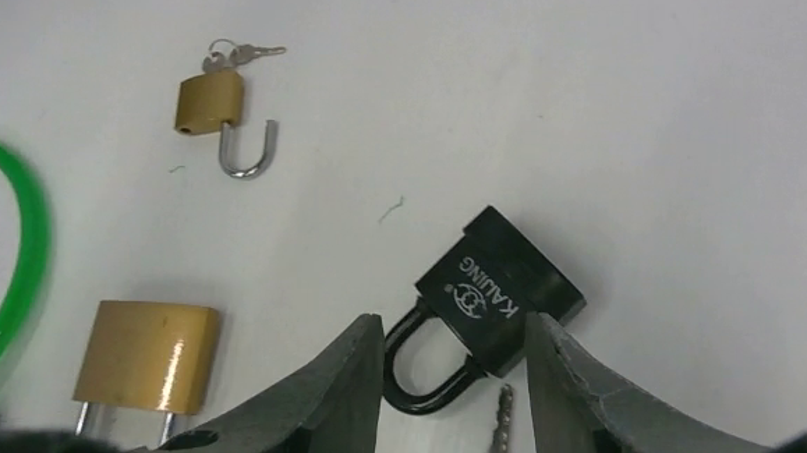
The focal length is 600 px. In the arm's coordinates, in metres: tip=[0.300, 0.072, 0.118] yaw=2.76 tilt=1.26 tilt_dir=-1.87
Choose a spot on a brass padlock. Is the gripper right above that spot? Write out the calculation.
Brass padlock: at (154, 339)
Where the gripper would land: (523, 387)
Gap right in the picture: about -0.173 m
Gap up in the picture: about 0.025 m
Picture right, in the arm's axes = (cos(yaw), sin(yaw)) = (cos(2.76), sin(2.76)) = (-0.928, 0.372)
Picture up, in the arm's axes = (-sin(yaw), cos(yaw)) = (-0.372, -0.928)
Move = gap right * picture right + gap up * picture up = -0.173 * (-0.928, 0.372) + 0.025 * (-0.372, -0.928) = (0.151, -0.088) m
Target = tip + move = (0.300, 0.072) + (0.151, -0.088) = (0.451, -0.016) m
Length of the move = sqrt(0.151^2 + (-0.088)^2) = 0.175 m
Lined up (within 0.02 m)? 0.175 >= 0.02, so no
